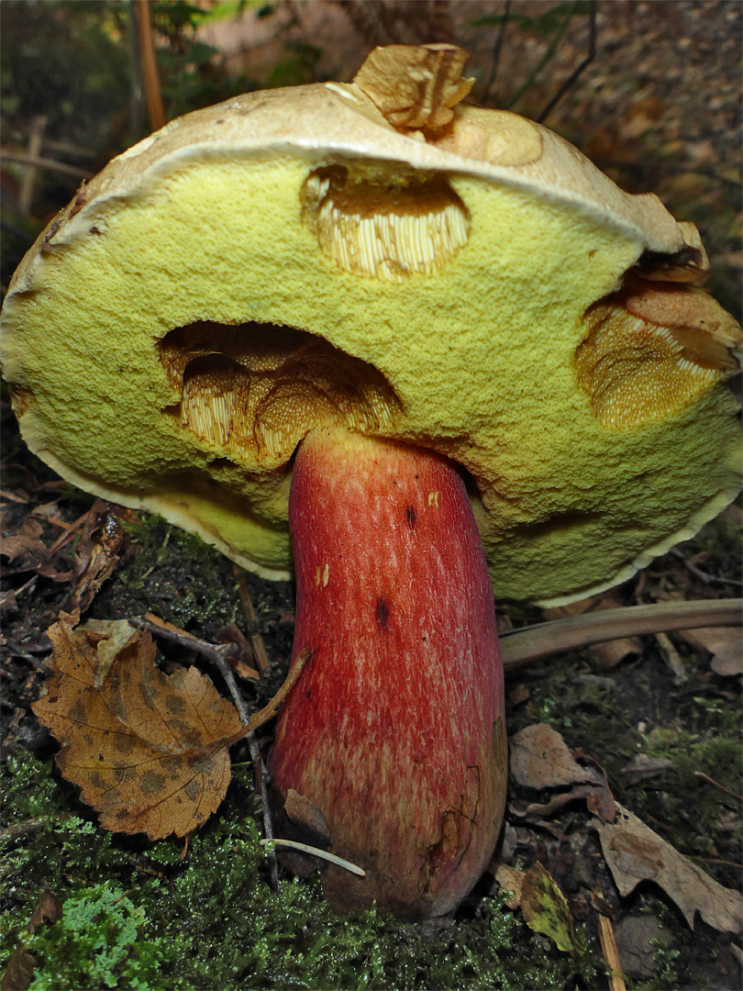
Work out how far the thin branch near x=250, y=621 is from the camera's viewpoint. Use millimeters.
The thin branch near x=250, y=621 sits about 162 millimeters away.
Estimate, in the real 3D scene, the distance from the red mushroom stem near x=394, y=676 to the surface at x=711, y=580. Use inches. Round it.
Estimated: 4 inches.
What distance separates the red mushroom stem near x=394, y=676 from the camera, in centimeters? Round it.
It's 12 centimeters away.
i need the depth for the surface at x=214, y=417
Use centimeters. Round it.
I'd say 13 centimeters.
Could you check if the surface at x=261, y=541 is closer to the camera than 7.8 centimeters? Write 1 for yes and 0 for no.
0
